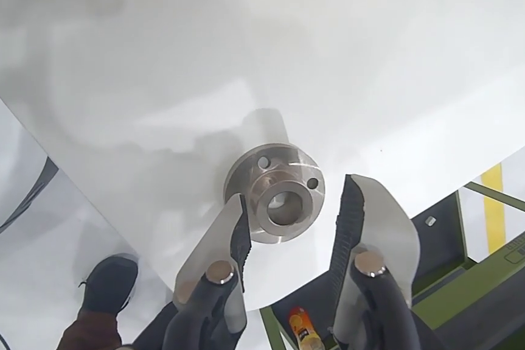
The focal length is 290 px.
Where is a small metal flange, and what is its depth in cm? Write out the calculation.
Location: (280, 182)
Edge pixels: (249, 151), (304, 231)
Size in pixels = √((304 − 249)² + (231 − 151)²) = 97 px
Physical size ≈ 5.0 cm
Depth = focal length × physical size ÷ size in pixels = 290 × 5.0 ÷ 97 = 14.9 cm
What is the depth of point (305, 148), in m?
0.164
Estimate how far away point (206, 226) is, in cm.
16.5
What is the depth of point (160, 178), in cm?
14.8
